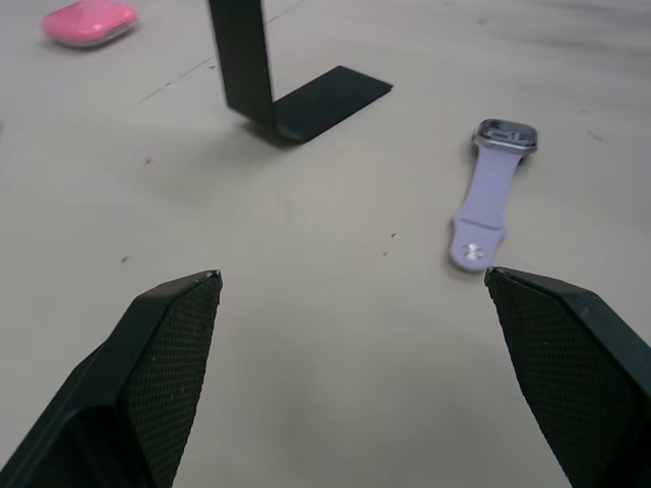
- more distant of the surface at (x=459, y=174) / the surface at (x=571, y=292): The surface at (x=459, y=174).
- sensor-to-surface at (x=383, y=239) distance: 20.9 cm.
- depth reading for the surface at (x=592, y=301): 7.1 cm.
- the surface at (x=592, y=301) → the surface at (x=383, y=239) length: 13.9 cm.
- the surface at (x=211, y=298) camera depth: 9.7 cm.
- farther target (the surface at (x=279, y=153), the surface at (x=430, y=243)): The surface at (x=279, y=153).
